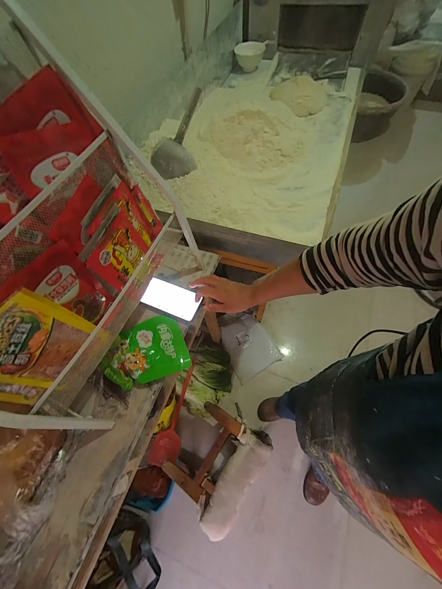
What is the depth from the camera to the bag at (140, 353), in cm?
50.3
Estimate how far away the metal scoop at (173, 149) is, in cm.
62.5
